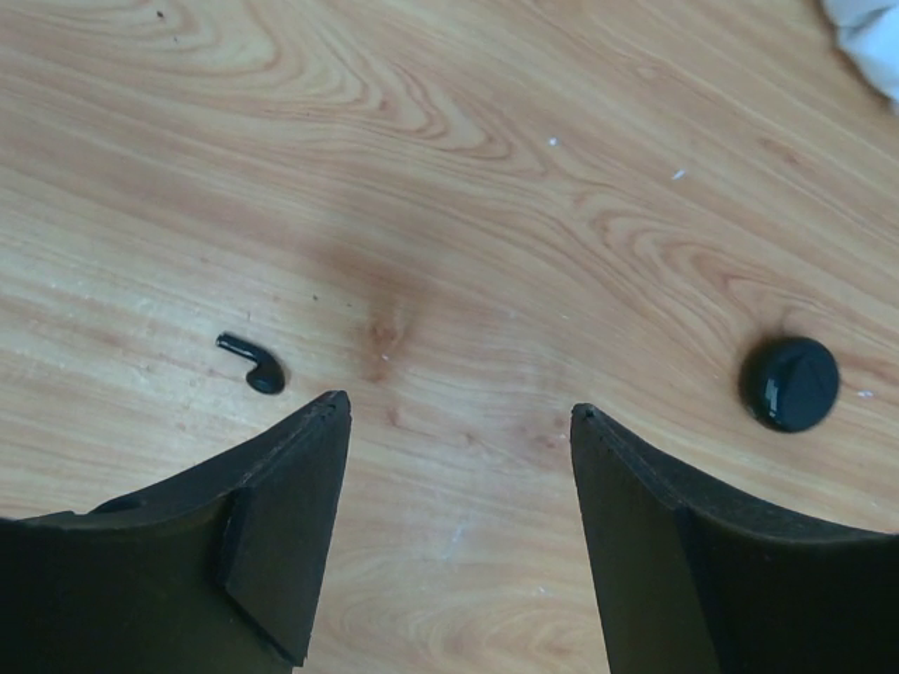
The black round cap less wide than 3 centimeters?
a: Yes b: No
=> b
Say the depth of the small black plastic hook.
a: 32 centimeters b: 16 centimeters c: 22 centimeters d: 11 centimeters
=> c
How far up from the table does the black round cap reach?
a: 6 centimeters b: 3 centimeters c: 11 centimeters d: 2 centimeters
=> d
